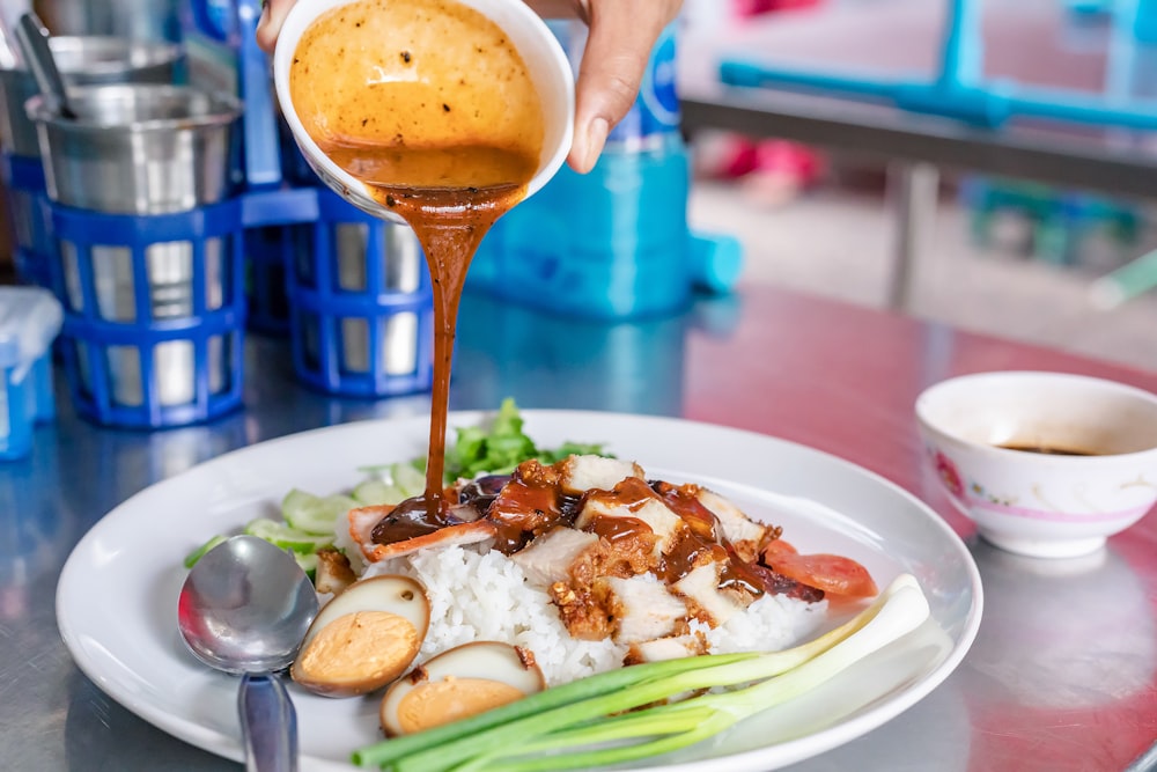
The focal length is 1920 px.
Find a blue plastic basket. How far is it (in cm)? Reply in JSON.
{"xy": [153, 317], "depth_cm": 76.4}
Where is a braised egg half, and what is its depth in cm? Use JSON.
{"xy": [459, 686], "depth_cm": 56.5}
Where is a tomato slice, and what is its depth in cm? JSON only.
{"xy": [825, 573], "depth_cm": 64.4}
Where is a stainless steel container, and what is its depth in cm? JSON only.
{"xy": [144, 182], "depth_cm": 74.2}
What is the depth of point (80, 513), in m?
0.725
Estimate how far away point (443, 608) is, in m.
0.618
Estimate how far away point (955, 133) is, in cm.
110.8
